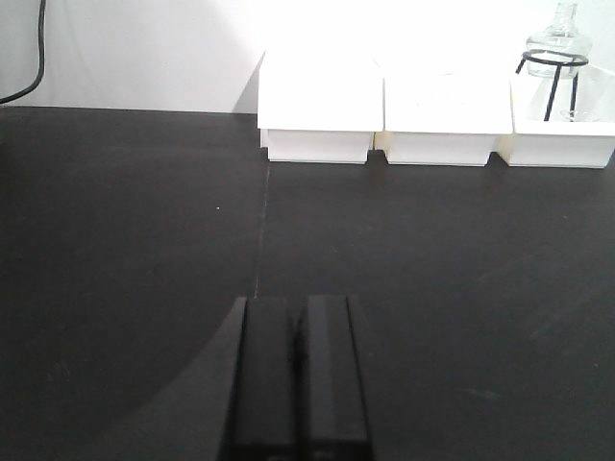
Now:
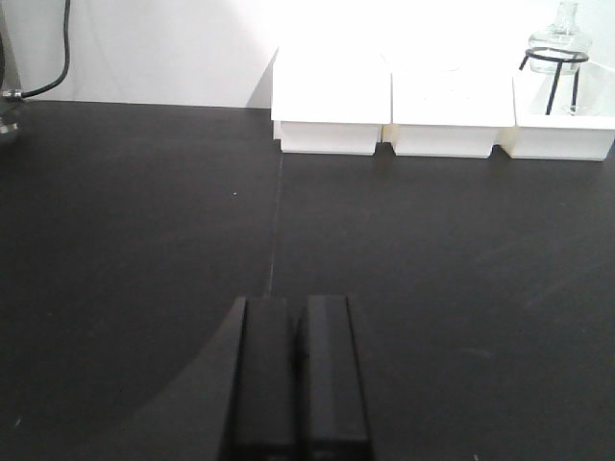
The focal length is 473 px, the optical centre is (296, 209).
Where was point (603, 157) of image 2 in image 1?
[604, 165]
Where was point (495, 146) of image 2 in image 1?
[492, 153]
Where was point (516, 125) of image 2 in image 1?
[514, 132]
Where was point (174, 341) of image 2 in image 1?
[145, 381]
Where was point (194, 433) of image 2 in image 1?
on the gripper
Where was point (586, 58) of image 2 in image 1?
[586, 61]
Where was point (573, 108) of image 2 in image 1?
[572, 113]
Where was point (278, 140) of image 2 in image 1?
[265, 148]
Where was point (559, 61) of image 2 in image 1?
[558, 65]
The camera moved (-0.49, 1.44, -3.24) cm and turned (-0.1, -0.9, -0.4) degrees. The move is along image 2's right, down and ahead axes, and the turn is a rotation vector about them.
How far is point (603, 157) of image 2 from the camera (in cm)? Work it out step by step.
In image 1: (604, 165)
Lens distortion: small
Without the rotation = (604, 165) rotated by (0.1, 0.9, 0.4) degrees = (615, 166)
Shift in x = 615 - 603 = 12 px
Pixels from centre = 615 - 296 = 319 px
Depth = (focal length * move right - pixels from centre * move ahead) / shift = (473 * (-0.49) - 319 * (-3.24)) / 12 = (-231.77 - (-1033.56)) / 12 = 801.79 / 12 = 66.8 cm
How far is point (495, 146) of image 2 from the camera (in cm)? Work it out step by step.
In image 1: (492, 153)
Lens distortion: small
Without the rotation = (492, 153) rotated by (0.1, 0.9, 0.4) degrees = (501, 153)
Shift in y = 153 - 146 = 7 px, too small to triangulate
Depth: about 69.4 cm
